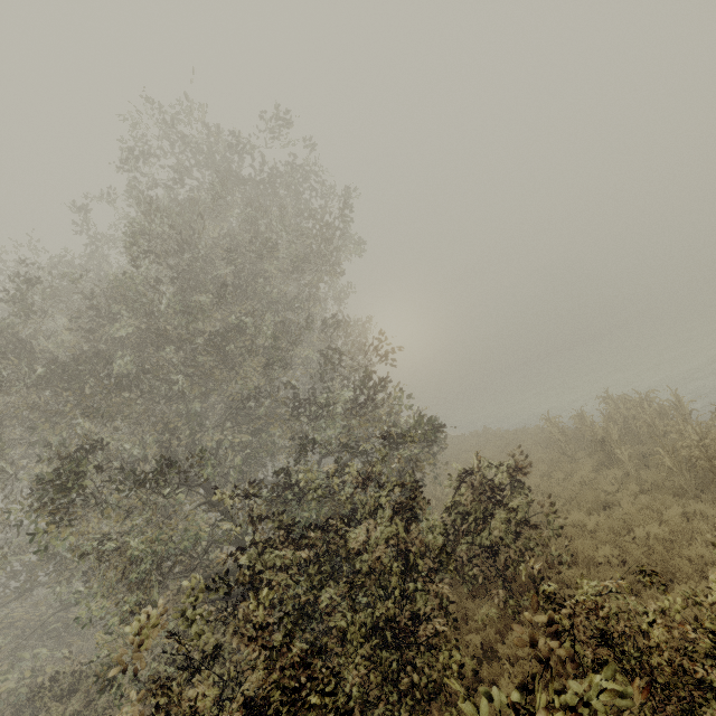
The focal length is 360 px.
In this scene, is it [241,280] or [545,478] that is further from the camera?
[545,478]

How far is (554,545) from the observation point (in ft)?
31.9

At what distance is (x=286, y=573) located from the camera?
496 centimetres

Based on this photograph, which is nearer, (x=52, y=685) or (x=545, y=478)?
(x=52, y=685)

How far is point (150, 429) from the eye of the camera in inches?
331

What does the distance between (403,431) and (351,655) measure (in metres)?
5.03

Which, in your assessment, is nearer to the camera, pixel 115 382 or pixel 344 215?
pixel 115 382

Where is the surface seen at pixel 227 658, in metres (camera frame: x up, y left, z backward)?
(-6.61, 2.87, -7.88)

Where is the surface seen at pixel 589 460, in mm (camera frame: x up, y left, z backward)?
(-3907, -8818, -13664)

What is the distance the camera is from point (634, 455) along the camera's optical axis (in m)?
12.7

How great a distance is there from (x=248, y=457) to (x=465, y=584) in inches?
283

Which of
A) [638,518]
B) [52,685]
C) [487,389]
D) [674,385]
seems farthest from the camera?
[487,389]

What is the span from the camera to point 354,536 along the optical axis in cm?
577

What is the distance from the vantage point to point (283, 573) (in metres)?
5.04

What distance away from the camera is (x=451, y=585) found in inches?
366

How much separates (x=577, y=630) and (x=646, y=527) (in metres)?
6.51

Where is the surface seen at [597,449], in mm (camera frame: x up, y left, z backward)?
(-3556, -9358, -13961)

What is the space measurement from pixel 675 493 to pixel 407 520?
8.43 metres

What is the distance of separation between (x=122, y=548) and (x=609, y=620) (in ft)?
23.6

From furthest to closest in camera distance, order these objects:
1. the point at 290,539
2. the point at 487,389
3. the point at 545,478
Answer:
the point at 487,389 > the point at 545,478 > the point at 290,539

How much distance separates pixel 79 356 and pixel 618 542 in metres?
13.2

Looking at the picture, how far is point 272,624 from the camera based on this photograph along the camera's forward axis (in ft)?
16.3
